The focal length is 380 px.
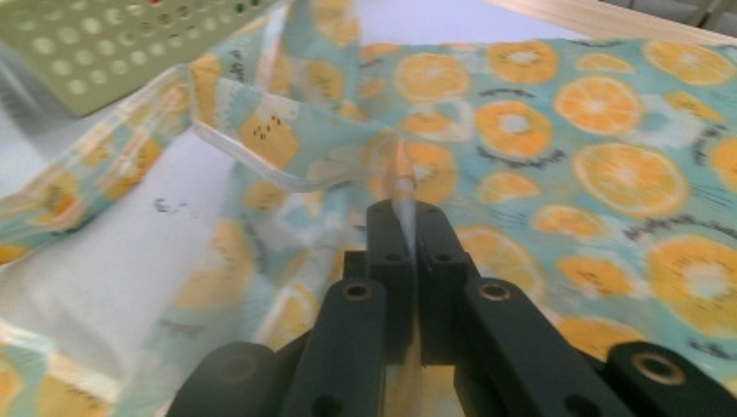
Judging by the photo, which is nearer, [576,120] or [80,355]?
[80,355]

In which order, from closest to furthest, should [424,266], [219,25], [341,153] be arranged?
[424,266]
[341,153]
[219,25]

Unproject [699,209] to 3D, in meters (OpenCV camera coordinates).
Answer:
(0.161, 0.001, 0.182)

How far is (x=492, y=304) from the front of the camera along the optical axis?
66mm

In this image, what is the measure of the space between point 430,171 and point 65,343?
0.19 meters

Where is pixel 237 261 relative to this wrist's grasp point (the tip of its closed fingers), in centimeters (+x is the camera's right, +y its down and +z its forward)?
(-7.2, 1.9, 6.9)

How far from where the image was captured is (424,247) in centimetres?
8.2

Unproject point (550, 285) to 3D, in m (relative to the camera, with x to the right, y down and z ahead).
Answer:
(0.081, 0.034, 0.167)

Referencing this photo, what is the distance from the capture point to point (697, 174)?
0.19m

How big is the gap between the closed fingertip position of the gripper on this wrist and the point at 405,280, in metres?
0.04

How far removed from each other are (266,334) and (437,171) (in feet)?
0.40

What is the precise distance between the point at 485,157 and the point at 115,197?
214 millimetres

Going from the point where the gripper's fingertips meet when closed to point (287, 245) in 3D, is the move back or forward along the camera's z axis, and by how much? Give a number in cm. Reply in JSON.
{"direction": "forward", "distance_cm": 6.8}

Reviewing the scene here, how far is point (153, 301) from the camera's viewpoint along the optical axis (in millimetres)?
178

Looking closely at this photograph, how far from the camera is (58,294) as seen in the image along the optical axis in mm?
185

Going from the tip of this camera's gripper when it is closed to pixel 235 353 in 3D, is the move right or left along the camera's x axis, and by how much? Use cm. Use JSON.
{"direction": "left", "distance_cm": 2.9}

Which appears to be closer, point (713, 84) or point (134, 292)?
point (134, 292)

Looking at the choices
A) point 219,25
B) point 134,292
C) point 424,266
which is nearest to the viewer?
point 424,266

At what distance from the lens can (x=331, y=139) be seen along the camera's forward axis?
15.3 cm

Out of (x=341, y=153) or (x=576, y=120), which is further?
(x=576, y=120)

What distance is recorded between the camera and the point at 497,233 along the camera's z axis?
18.5cm

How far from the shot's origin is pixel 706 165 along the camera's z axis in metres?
0.20

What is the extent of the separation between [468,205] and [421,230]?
0.371 ft

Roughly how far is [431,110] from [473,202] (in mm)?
76

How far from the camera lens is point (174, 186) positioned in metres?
0.22

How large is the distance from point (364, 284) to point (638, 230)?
6.60 inches

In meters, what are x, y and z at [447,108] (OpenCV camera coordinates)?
(0.051, -0.064, 0.242)
